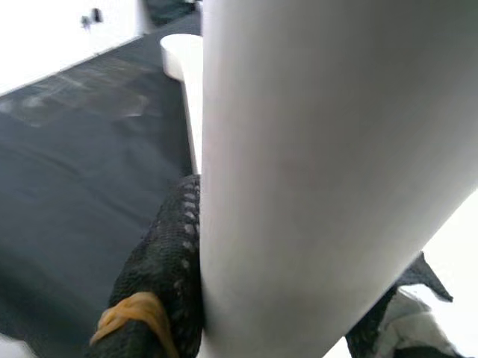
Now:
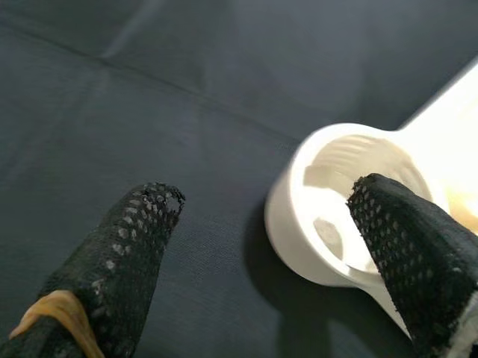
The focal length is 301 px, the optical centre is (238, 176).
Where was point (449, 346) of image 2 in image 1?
on the gripper
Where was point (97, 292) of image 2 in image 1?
on the gripper
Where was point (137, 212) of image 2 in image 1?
on the gripper
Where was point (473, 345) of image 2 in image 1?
on the gripper
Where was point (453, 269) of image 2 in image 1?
on the gripper
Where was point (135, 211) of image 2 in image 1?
on the gripper
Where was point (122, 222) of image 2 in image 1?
on the gripper
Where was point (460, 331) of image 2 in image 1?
on the gripper
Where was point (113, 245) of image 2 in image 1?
on the gripper
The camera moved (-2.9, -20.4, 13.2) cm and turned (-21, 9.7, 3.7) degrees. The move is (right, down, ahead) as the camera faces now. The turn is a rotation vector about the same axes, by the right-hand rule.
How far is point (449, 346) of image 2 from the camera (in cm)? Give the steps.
In image 1: it moves with the camera, so can't triangulate
Depth ≈ 5.8 cm
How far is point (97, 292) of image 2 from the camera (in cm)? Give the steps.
In image 1: it moves with the camera, so can't triangulate
Depth ≈ 5.5 cm
